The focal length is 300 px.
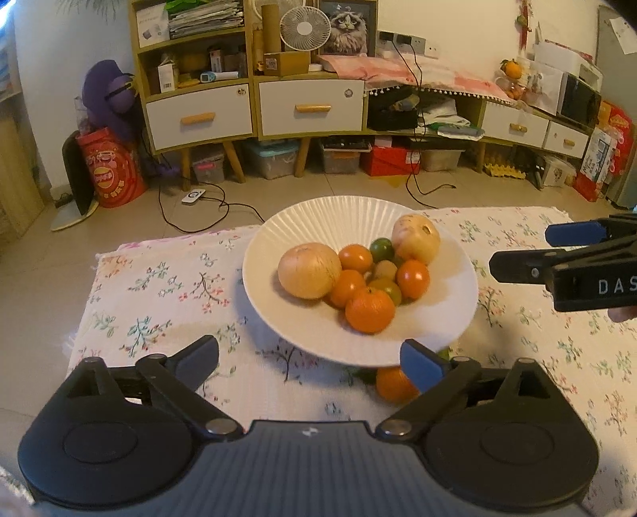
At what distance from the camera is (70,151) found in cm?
77.3

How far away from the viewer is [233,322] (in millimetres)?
245

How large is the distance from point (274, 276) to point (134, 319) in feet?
0.478

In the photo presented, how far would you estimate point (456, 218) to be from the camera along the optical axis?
370mm

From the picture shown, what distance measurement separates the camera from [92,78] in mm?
645

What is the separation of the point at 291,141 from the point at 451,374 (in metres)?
1.109

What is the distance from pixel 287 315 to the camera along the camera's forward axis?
222 mm

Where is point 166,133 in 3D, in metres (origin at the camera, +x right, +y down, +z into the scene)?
(-0.492, -0.478, 0.857)

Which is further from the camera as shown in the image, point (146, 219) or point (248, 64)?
point (146, 219)

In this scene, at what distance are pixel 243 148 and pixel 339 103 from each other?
0.408 meters

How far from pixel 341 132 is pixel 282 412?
3.266 ft

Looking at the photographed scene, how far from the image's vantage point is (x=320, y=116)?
924 millimetres

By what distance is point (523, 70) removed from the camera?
37.18 inches

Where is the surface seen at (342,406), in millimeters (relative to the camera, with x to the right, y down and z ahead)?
(24, 100, 203)

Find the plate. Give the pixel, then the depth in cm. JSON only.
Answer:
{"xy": [279, 318], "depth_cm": 21.3}

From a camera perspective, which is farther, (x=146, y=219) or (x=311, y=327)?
(x=146, y=219)

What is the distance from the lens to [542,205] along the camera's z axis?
1.041 meters

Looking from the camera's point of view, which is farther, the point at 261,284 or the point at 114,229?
the point at 114,229
